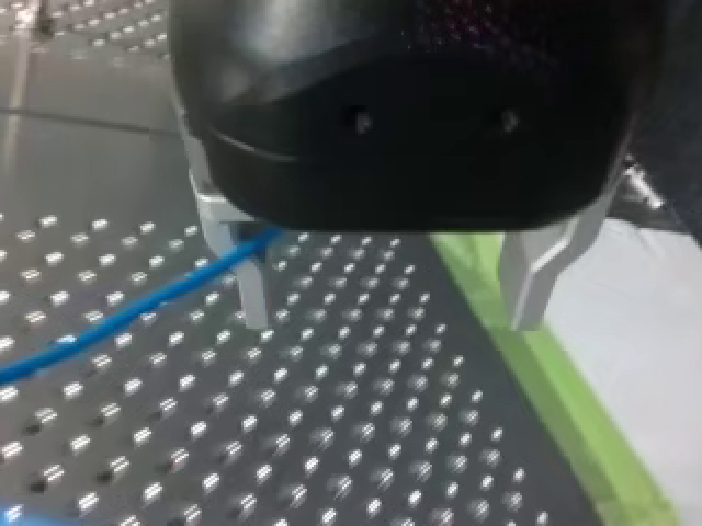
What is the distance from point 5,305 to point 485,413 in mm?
209

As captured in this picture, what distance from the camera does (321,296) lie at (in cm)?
31.4

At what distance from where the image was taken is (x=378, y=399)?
11.26 inches

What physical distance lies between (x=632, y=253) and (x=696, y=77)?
0.202m

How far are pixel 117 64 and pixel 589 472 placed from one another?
0.321 meters

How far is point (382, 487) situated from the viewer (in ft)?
0.840

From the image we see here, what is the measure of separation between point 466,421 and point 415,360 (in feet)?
0.119

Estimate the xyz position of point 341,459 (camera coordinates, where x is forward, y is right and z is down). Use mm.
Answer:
(257, -4, 76)

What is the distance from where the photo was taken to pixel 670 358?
16.74 inches

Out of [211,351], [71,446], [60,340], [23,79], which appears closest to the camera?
[71,446]

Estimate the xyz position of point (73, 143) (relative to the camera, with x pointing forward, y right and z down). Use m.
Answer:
(0.309, -0.128, -0.055)

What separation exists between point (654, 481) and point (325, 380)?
0.182 meters

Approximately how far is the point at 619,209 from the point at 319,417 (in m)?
0.407

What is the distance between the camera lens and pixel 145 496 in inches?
8.36

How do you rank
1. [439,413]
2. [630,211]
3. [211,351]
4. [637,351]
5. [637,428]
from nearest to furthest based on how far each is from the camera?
[211,351]
[439,413]
[637,428]
[637,351]
[630,211]

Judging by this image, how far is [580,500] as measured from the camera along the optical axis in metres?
0.301

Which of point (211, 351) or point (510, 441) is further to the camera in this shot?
point (510, 441)

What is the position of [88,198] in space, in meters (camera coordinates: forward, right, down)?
(0.289, -0.114, -0.028)

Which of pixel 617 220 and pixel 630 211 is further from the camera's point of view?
pixel 630 211

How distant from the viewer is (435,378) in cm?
31.2

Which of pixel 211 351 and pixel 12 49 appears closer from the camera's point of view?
pixel 211 351

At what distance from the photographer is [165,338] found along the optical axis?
0.846ft

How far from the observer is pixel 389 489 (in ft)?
0.843
